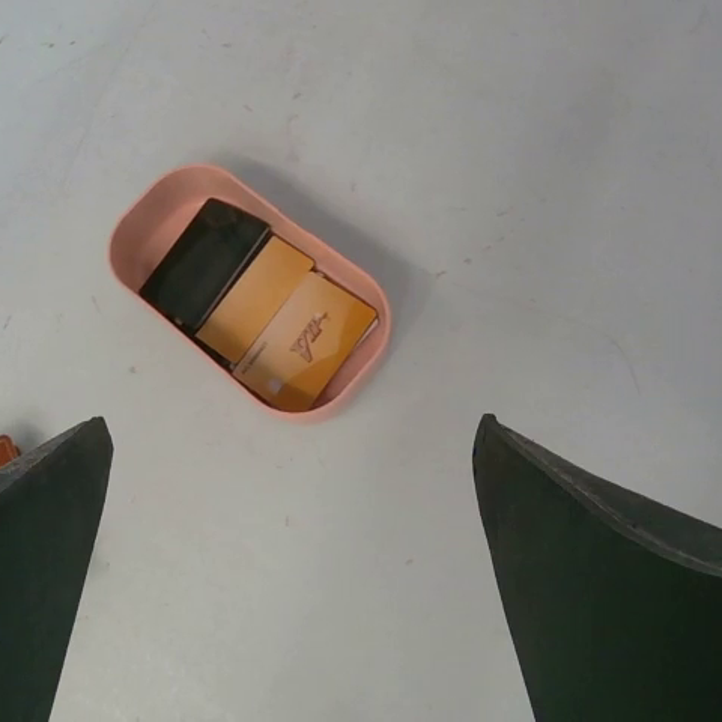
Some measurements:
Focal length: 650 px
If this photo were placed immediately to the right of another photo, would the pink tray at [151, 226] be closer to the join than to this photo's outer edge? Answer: yes
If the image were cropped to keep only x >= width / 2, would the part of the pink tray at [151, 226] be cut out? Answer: yes
